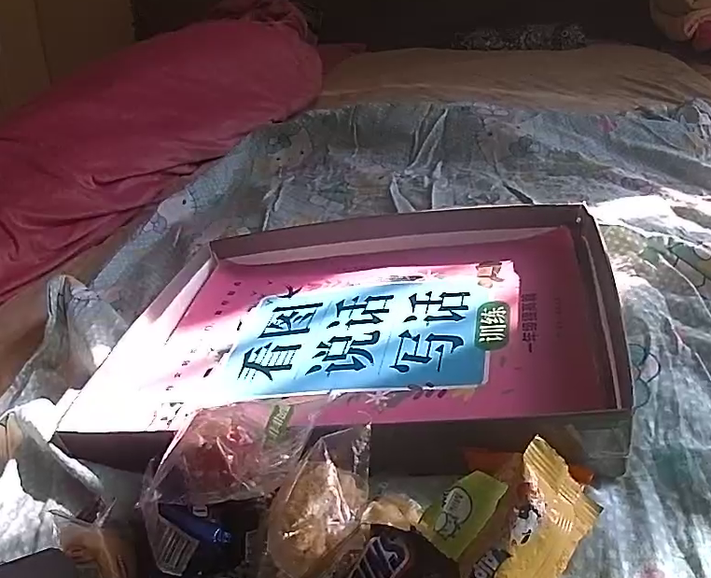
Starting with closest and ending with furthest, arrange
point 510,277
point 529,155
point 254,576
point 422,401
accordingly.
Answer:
point 254,576
point 422,401
point 510,277
point 529,155

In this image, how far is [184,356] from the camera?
0.384 metres

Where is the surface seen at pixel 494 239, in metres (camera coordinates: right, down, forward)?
(0.102, -0.038, 0.419)

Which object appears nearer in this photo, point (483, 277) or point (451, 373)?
point (451, 373)

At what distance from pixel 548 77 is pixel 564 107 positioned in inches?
12.05

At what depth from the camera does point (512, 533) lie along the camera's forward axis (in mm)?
163

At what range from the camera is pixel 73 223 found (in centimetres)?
72.0

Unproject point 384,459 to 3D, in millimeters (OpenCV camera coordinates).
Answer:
(12, 73, 241)

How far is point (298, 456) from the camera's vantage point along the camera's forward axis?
0.210 m

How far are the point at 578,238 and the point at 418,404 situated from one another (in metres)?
0.185

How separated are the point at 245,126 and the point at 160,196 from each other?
0.242 metres

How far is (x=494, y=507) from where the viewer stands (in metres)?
0.185

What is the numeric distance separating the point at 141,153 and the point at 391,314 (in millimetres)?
627

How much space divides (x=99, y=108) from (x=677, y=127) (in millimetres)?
821

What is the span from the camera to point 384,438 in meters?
0.235

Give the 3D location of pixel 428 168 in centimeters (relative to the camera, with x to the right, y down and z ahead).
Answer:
(7.8, -13.9, 64.5)

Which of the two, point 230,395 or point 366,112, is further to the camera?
point 366,112

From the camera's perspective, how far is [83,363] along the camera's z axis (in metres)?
0.400

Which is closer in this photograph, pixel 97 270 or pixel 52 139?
pixel 97 270

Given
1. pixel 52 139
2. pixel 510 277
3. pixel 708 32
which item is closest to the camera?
pixel 510 277

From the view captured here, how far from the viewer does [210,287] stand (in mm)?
455

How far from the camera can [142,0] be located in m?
2.251

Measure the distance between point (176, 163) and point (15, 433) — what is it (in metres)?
0.614
